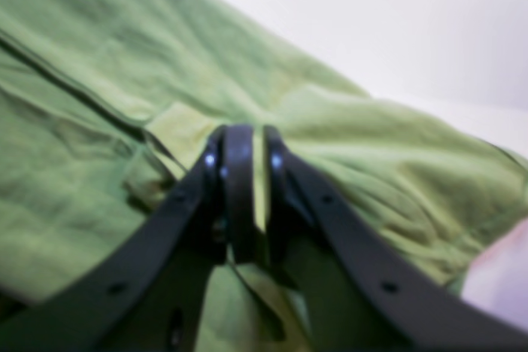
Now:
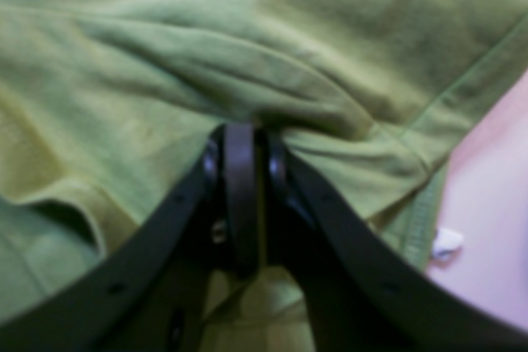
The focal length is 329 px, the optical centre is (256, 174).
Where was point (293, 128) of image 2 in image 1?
[385, 226]
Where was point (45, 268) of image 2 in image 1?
[232, 271]
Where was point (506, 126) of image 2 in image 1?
[491, 253]
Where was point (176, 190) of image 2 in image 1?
on the gripper
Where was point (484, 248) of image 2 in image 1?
hidden
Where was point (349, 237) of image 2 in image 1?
on the gripper
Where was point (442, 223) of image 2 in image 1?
hidden
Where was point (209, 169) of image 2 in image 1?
on the gripper
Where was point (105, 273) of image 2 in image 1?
on the gripper
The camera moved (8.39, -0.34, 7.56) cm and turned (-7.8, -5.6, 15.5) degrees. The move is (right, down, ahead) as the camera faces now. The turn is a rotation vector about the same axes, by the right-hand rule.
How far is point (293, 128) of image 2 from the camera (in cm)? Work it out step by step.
In image 1: (385, 226)
Lens distortion: small
Corrected for the turn = (385, 226) rotated by (7.8, 5.6, -15.5) degrees = (426, 140)
Disparity in x = 426 - 293 = 133 px
Pixels from centre = 426 - 256 = 170 px
Depth = (focal length · move right - pixels from centre · move ahead) / disparity = (329 · 8.39 - 170 · 7.56) / 133 = (2760.31 - 1285.2) / 133 = 1475.11 / 133 = 11.1 cm
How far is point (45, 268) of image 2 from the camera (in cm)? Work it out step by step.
In image 1: (232, 271)
Lens distortion: small
Corrected for the turn = (232, 271) rotated by (7.8, 5.6, -15.5) degrees = (284, 223)
Disparity in x = 284 - 45 = 239 px
Pixels from centre = 284 - 256 = 28 px
Depth = (focal length · move right - pixels from centre · move ahead) / disparity = (329 · 8.39 - 28 · 7.56) / 239 = (2760.31 - 211.68) / 239 = 2548.63 / 239 = 10.7 cm
